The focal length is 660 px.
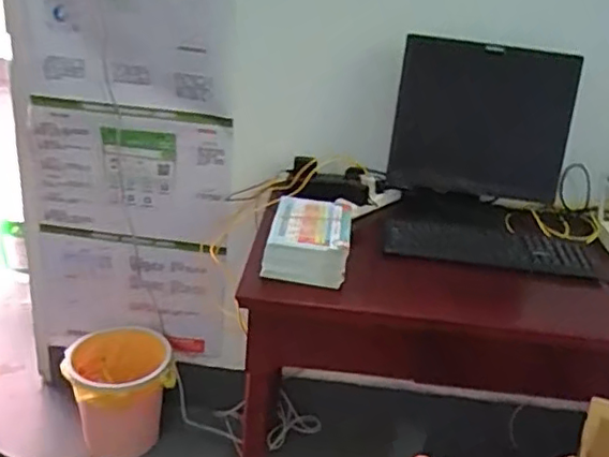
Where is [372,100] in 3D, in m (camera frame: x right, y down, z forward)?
(0.165, -0.310, 1.586)

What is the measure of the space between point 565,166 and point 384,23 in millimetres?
511

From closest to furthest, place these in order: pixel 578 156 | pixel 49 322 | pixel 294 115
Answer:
pixel 578 156 → pixel 294 115 → pixel 49 322

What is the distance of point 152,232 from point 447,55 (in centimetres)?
81.9

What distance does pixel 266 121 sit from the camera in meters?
1.58

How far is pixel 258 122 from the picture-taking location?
1580 mm

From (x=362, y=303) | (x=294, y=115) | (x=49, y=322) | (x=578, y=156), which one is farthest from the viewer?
(x=49, y=322)

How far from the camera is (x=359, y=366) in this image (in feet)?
3.79

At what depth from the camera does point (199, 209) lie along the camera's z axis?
1583 mm

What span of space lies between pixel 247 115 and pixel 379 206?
0.38 meters

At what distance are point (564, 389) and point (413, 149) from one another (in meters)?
0.57

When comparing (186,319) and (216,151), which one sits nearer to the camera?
(216,151)

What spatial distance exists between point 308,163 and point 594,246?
0.63 meters

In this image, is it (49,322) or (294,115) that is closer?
(294,115)

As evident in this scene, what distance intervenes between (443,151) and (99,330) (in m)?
0.98

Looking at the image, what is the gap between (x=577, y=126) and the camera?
4.582 feet

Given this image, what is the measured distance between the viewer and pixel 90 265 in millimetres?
1695

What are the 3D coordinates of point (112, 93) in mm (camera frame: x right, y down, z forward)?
(-429, -301, 1491)

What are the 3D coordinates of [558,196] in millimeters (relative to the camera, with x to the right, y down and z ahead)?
(571, -71, 1459)

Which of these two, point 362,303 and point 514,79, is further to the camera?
point 514,79

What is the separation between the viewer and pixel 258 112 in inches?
61.23

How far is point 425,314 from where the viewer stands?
108.4 centimetres

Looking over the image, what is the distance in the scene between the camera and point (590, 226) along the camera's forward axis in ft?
4.63
